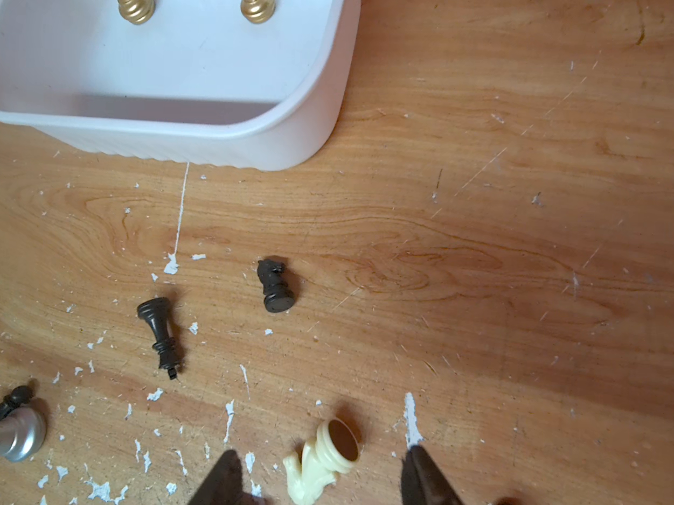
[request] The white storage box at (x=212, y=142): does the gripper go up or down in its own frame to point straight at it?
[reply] up
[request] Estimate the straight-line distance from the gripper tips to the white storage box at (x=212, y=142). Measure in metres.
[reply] 0.152 metres
